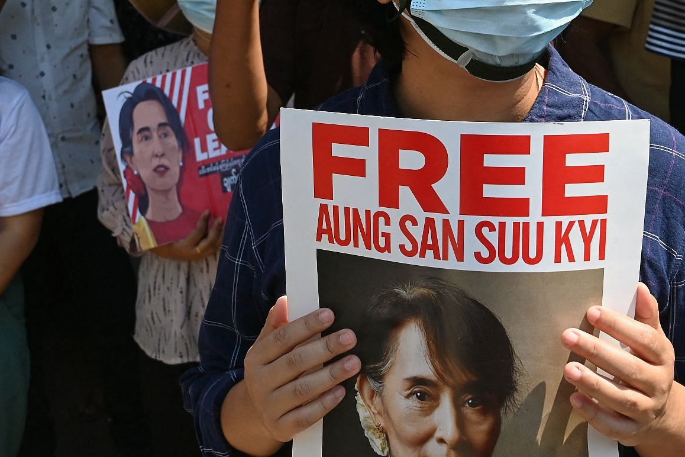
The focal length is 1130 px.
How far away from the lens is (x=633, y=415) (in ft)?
3.93

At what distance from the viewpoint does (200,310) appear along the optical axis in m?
3.00

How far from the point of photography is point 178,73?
289 cm

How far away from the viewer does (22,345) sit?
10.7ft

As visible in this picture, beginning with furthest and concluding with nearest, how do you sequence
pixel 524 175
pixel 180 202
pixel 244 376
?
pixel 180 202 → pixel 244 376 → pixel 524 175

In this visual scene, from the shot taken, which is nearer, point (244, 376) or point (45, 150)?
point (244, 376)

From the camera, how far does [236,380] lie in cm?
147

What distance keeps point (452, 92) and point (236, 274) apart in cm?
37

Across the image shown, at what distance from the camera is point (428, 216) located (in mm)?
1197

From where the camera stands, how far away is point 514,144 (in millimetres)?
1152

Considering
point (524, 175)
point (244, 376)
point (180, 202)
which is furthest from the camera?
point (180, 202)

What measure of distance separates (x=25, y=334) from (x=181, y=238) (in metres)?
0.67

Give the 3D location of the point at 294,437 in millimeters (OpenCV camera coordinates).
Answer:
(-53, 235, 1317)

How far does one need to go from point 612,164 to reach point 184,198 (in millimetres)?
1859

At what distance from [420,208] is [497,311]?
0.44 ft

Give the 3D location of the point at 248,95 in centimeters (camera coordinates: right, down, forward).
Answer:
(-20, -28, 237)

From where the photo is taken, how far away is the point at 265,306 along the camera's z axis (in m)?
1.48

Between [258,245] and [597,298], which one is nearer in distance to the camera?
[597,298]

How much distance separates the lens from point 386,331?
4.09 feet

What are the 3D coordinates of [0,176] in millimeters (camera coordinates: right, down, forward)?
(-903, -142, 3069)

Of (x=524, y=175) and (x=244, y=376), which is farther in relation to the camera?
(x=244, y=376)

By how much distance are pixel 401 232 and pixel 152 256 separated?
1979 mm

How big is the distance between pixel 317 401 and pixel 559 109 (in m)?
0.47
